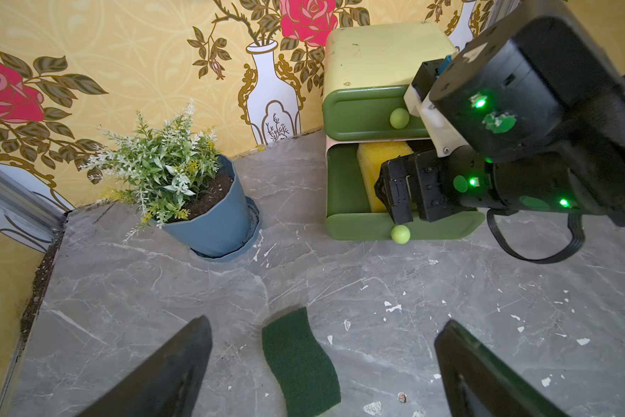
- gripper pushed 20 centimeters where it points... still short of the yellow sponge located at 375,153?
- Yes
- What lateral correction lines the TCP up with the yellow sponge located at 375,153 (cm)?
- 7.6 centimeters to the right or so.
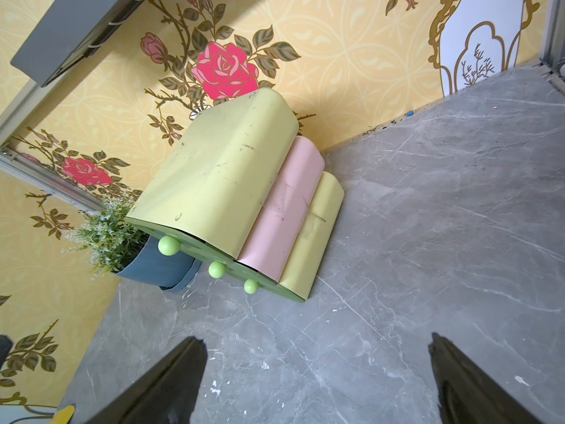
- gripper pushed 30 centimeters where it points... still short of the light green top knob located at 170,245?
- No
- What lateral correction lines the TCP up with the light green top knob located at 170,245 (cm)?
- 19.2 centimeters to the left or so.
